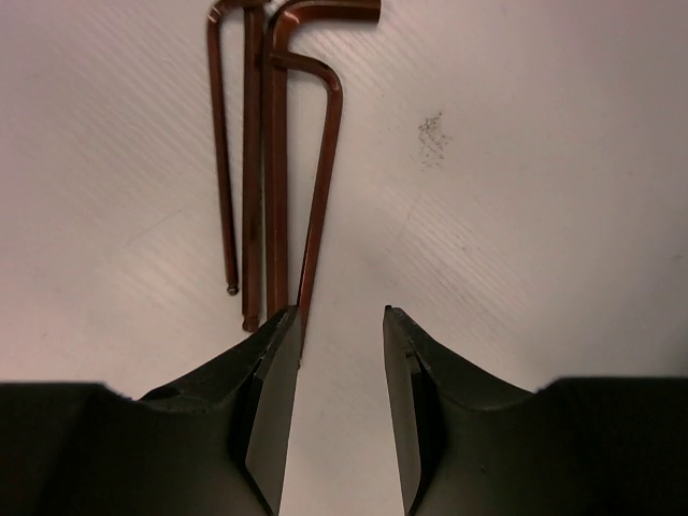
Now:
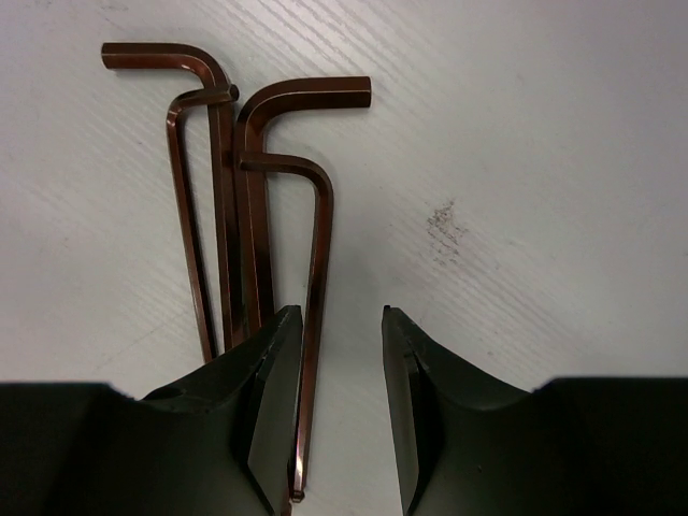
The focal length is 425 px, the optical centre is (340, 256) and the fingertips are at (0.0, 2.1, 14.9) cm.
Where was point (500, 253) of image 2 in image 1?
[478, 161]
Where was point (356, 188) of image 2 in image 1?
[361, 93]
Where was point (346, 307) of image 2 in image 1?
[346, 198]
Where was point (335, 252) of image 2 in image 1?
[341, 146]
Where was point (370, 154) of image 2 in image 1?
[375, 64]
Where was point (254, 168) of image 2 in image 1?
[279, 66]
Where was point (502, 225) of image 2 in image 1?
[481, 136]
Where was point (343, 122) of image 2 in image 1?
[355, 34]
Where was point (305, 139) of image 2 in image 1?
[323, 45]
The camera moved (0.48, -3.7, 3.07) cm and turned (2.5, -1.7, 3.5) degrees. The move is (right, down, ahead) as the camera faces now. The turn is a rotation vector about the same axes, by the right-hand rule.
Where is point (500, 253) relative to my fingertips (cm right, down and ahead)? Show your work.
Match in image 1: (478, 161)
Lens distortion: small
With the camera's turn undone = (478, 161) rotated by (-2.5, 1.7, -3.5) degrees = (485, 171)
Disparity in y = 171 - 253 = -82 px
Pixels from centre = 171 - 256 = -85 px
Depth = (focal length * move down - pixels from centre * move ahead) / disparity = (425 * (-3.7) - (-85) * 3.07) / (-82) = (-1572.5 - (-260.95)) / (-82) = -1311.55 / (-82) = 16.0 cm
Right of the camera = (x - centre x) * depth / focal length = (500 - 340) * 16.0 / 425 = 6.0 cm
Down from the camera = (y - centre y) * depth / focal length = (253 - 256) * 16.0 / 425 = -0.1 cm
Offset = (right, down, depth) - fingertips = (6.0, -0.1, 16.0) - (0.0, 2.1, 14.9) = (6.0, -2.2, 1.1) cm
Between the fingers? no
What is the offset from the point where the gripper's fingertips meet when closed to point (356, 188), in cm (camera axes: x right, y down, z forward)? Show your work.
Match in image 1: (361, 93)
Lens distortion: small
With the camera's turn undone = (361, 93) rotated by (-2.5, 1.7, -3.5) degrees = (364, 112)
Disparity in y = 112 - 188 = -76 px
Pixels from centre = 112 - 256 = -144 px
Depth = (focal length * move down - pixels from centre * move ahead) / disparity = (425 * (-3.7) - (-144) * 3.07) / (-76) = (-1572.5 - (-442.08)) / (-76) = -1130.42 / (-76) = 14.9 cm
Right of the camera = (x - centre x) * depth / focal length = (356 - 340) * 14.9 / 425 = 0.6 cm
Down from the camera = (y - centre y) * depth / focal length = (188 - 256) * 14.9 / 425 = -2.4 cm
Offset = (right, down, depth) - fingertips = (0.6, -2.4, 14.9) - (0.0, 2.1, 14.9) = (0.6, -4.5, 0.0) cm
Between the fingers? no
